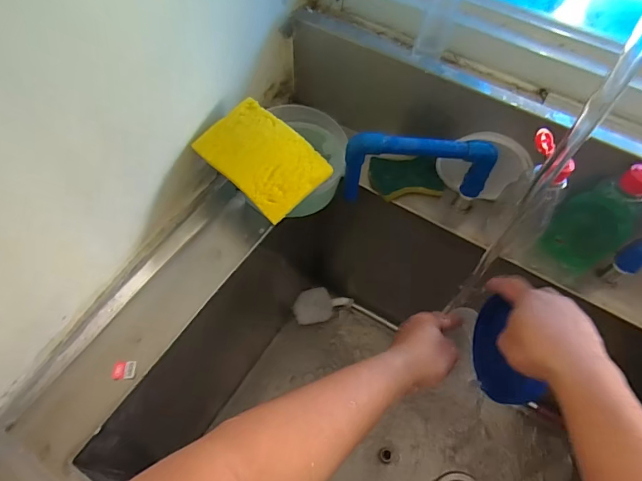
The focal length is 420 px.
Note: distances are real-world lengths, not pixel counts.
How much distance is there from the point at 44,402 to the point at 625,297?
690mm

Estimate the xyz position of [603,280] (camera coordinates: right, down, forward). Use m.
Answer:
(0.369, 0.052, 0.545)

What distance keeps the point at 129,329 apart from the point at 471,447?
645mm

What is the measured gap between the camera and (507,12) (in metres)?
0.529

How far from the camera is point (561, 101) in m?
0.534

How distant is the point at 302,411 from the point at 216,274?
0.774 feet

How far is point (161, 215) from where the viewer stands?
519 millimetres

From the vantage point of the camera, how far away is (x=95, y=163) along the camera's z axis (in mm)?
414

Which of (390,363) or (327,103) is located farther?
(327,103)

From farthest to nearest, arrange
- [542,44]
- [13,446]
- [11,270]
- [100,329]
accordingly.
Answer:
[542,44] → [100,329] → [13,446] → [11,270]

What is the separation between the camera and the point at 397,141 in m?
0.485

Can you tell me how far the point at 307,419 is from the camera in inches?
12.31

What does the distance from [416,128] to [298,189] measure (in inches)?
9.51

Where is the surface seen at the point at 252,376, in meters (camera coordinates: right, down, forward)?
(-0.135, 0.268, 0.825)

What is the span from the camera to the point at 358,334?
870 mm

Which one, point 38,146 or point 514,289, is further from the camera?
point 514,289

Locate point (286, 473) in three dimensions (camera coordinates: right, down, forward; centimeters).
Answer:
(-2.4, 16.1, 28.8)

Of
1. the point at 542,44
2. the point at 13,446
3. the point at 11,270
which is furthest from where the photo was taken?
the point at 542,44

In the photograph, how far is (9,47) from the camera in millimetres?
318

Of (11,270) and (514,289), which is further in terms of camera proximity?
(514,289)

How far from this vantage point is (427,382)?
0.422 m

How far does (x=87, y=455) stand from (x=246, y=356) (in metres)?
0.427

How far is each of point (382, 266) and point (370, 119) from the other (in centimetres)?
32.5
